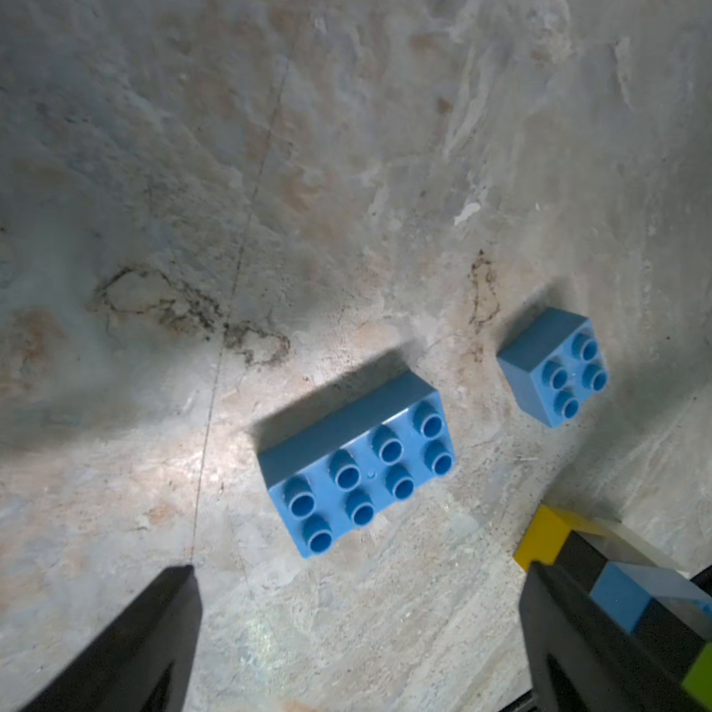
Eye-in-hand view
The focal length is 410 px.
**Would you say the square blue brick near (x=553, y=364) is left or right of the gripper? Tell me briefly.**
The square blue brick near (x=553, y=364)? right.

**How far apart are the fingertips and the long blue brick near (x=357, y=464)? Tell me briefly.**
It measures 1.6 in.

